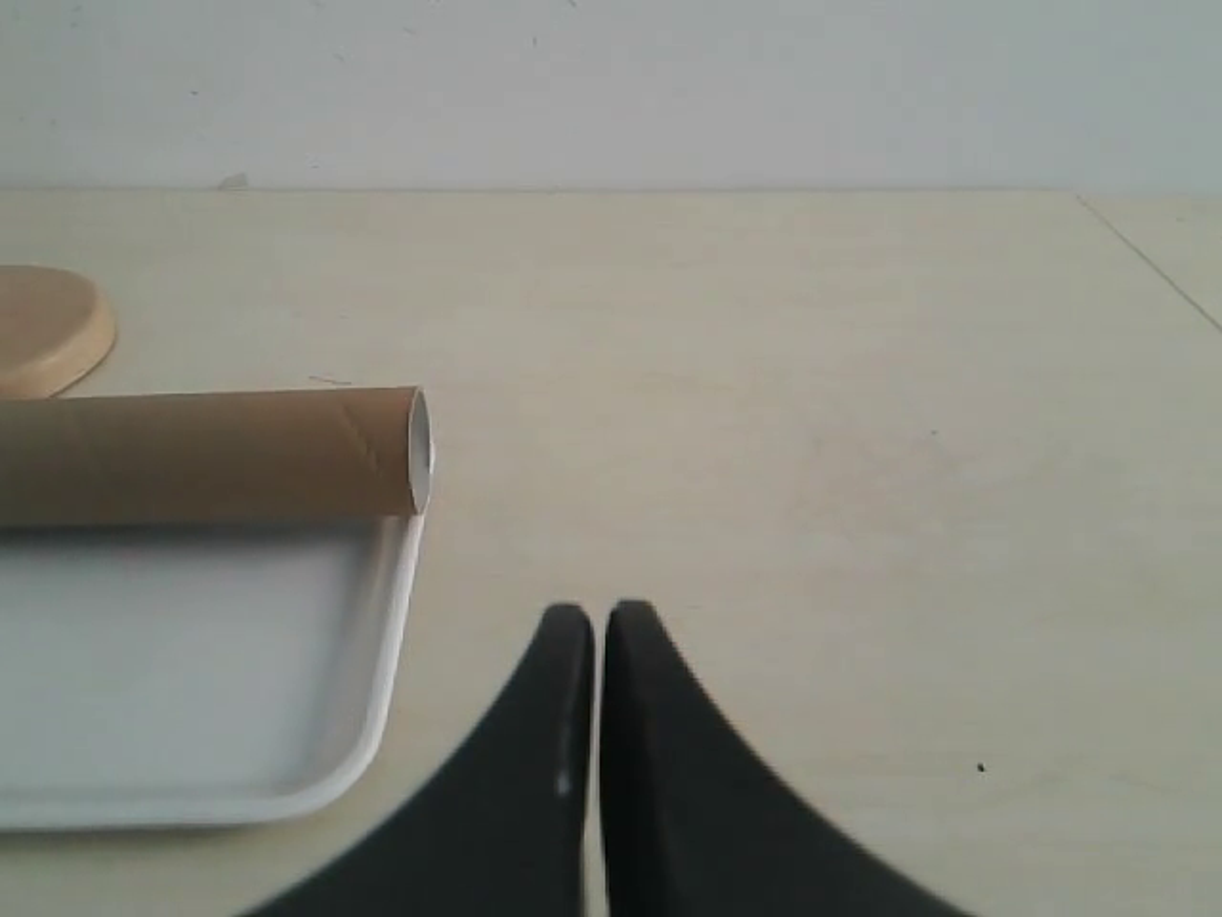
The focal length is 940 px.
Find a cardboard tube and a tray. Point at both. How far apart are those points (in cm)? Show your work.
Cardboard tube: pixel (260, 457), depth ≈ 34.4 cm
Tray: pixel (197, 677), depth ≈ 32.7 cm
Difference in the image plane ≈ 7.6 cm
Depth difference = 34.4 − 32.7 = 1.7 cm
Straight-line distance = √(difference in the image plane² + depth difference²) = √(7.6² + 1.7²) = 7.8 cm
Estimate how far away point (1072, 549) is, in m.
0.384
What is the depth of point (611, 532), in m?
0.387
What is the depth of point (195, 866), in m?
0.273
